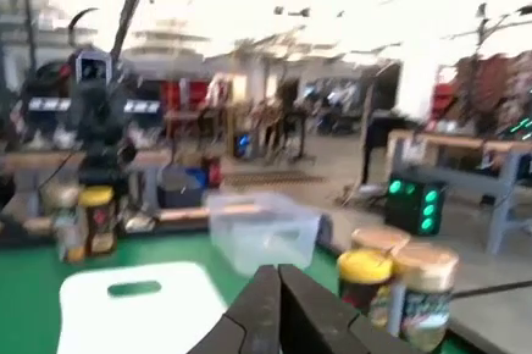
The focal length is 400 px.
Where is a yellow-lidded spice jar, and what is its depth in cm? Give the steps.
Pixel: (363, 264)
Edges: (339, 288), (388, 288)
Span in the image = 388 - 339 = 49 px
True span ≈ 4.4 cm
Distance from the camera = focal length · true span / span in the image = 400 · 4.4 / 49 = 35.9 cm
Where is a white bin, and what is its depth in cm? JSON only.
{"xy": [262, 226], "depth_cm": 56.9}
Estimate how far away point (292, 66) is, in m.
5.19
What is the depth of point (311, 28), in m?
5.07
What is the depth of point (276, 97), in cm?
529.6
